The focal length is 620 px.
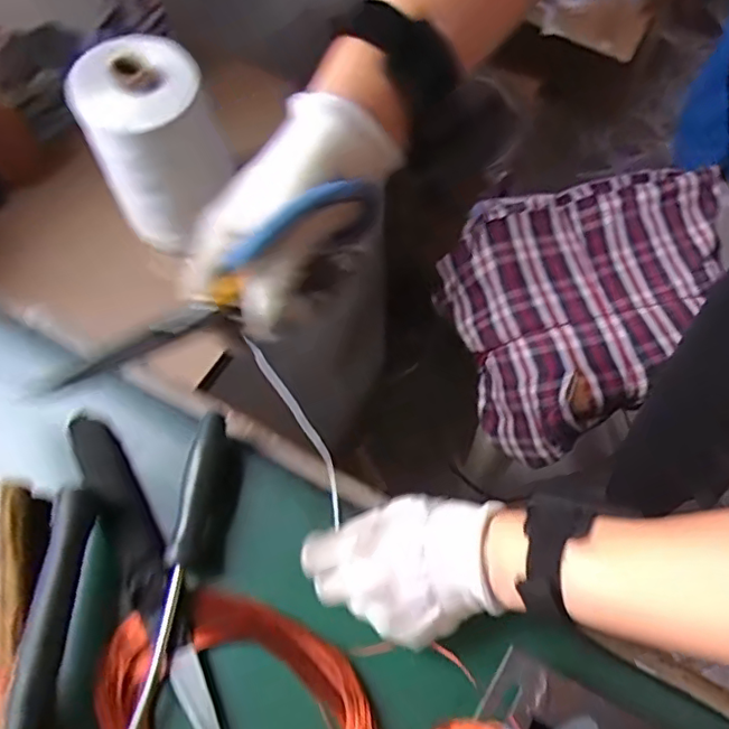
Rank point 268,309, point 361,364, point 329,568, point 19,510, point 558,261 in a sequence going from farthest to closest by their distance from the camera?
point 361,364 > point 558,261 > point 19,510 > point 329,568 > point 268,309

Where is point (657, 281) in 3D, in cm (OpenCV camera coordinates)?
(39.2, -10.8, 80.5)

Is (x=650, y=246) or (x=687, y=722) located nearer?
(x=687, y=722)

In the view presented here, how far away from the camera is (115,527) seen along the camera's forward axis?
40.1 centimetres

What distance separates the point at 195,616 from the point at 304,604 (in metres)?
0.065

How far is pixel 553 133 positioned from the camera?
1751mm

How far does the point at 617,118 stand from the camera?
1830 millimetres

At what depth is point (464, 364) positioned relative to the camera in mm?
1323

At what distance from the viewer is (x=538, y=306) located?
0.805m

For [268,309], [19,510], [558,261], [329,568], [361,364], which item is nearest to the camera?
[268,309]

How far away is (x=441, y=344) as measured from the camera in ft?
4.303

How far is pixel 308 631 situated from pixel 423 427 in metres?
0.952

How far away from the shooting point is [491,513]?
0.343 m

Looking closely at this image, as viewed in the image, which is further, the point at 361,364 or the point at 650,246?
the point at 361,364

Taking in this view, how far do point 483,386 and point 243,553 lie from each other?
1.790 feet

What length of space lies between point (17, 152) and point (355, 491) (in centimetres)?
58.4

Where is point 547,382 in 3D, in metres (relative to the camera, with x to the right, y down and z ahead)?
(0.231, 0.025, 0.761)

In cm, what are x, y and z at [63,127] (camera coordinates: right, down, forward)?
(-32.0, -25.1, 77.4)

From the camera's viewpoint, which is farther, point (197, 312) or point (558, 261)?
point (558, 261)

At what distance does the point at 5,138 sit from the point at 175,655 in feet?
2.030

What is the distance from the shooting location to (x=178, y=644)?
37.5 cm

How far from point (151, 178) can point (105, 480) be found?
0.312 meters

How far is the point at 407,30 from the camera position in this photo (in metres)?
0.320
